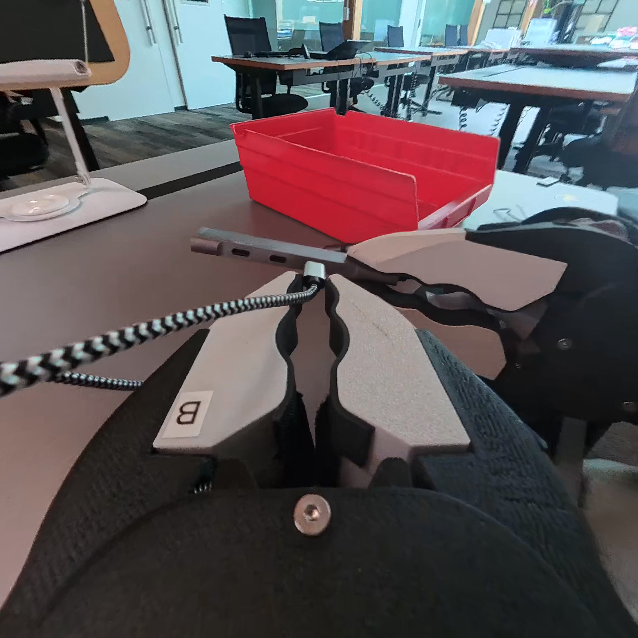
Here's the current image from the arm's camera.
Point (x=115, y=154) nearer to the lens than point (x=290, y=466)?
no
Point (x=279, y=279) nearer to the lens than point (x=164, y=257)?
yes
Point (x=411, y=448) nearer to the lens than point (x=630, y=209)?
yes
